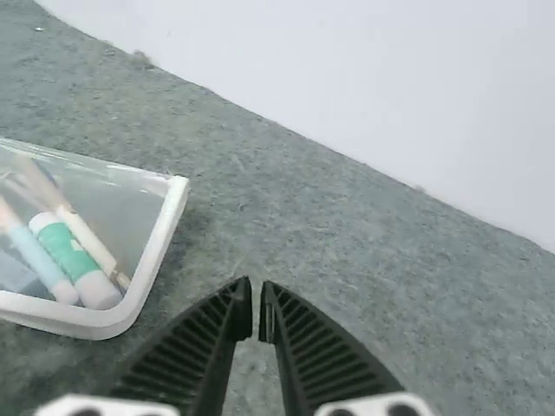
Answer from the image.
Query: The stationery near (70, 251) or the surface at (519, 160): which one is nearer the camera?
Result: stationery near (70, 251)
